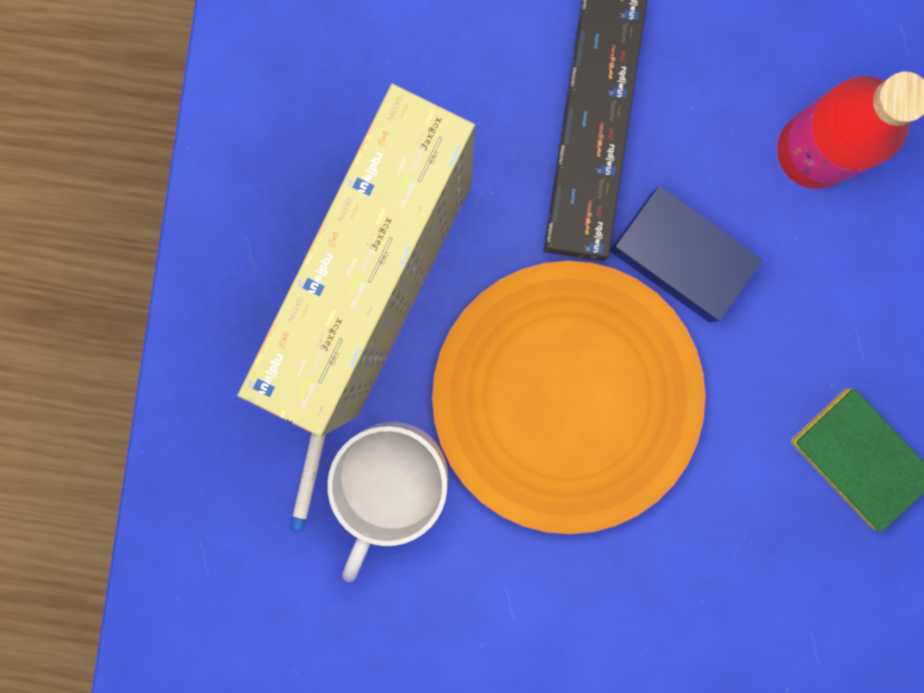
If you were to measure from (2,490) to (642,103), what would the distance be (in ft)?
4.178

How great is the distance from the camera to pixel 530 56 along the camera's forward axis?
1.152 metres

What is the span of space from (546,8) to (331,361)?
426mm

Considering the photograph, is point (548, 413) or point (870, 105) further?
point (548, 413)

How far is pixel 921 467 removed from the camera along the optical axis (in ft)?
3.690

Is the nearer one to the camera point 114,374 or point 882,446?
point 882,446

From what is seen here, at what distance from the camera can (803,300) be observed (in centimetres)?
115.1

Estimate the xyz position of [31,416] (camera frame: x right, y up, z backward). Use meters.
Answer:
(-0.592, -0.096, -2.094)

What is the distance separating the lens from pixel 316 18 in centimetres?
115.2

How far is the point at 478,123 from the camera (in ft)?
3.779

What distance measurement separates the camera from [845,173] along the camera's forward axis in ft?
3.464

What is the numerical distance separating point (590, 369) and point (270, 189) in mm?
277

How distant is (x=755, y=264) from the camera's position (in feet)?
3.613

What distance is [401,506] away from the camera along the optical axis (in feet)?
3.757

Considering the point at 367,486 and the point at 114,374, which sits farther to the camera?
the point at 114,374

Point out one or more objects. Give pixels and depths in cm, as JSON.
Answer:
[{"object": "plate", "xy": [568, 397], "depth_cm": 114.6}, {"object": "pen", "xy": [307, 482], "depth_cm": 113.9}]

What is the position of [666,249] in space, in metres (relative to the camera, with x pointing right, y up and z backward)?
(0.148, 0.070, -1.101)

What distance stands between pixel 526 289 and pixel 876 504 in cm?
30.4
